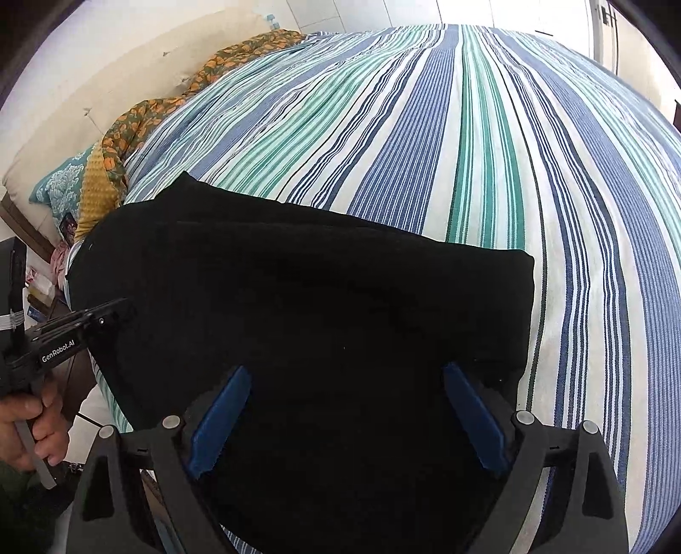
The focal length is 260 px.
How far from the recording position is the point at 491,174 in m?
0.154

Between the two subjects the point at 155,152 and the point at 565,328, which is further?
the point at 155,152

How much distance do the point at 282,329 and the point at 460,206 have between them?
0.129 meters

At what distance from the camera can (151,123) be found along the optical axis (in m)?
0.510

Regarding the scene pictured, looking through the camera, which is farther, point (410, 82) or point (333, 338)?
point (410, 82)

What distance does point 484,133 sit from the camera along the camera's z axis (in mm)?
180

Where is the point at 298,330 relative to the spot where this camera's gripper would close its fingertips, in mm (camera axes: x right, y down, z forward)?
(-25, -17, 3)

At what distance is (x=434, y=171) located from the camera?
16.9cm

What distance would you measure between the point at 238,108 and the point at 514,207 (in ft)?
1.849

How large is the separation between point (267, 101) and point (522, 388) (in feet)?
1.870

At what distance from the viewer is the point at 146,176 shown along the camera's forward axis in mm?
453

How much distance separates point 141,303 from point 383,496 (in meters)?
0.234

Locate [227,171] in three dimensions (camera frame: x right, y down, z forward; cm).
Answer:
(-14.3, -15.1, 27.4)

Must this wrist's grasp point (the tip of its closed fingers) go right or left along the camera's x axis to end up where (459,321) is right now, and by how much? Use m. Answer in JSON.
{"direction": "right", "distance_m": 0.049}

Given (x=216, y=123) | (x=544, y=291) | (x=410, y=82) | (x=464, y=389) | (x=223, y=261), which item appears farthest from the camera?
(x=216, y=123)

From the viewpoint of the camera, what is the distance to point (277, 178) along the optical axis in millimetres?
226

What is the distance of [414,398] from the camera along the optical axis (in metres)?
0.101

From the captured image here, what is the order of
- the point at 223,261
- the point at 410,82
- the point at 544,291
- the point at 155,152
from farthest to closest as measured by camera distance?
the point at 155,152 > the point at 410,82 > the point at 223,261 > the point at 544,291

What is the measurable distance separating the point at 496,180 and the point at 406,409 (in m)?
0.160

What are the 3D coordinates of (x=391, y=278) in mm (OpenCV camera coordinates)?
(22, -7, 123)

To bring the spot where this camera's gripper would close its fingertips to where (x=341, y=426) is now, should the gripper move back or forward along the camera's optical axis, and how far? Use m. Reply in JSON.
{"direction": "back", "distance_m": 0.027}

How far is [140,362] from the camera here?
0.153 m

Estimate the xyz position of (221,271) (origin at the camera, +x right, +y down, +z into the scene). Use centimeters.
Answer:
(-8.1, -1.5, 16.0)

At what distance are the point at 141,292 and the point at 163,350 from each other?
0.257 ft

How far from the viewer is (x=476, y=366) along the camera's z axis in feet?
0.319

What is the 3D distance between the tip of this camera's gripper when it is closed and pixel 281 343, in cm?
3.5

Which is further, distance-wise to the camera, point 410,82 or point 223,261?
point 410,82
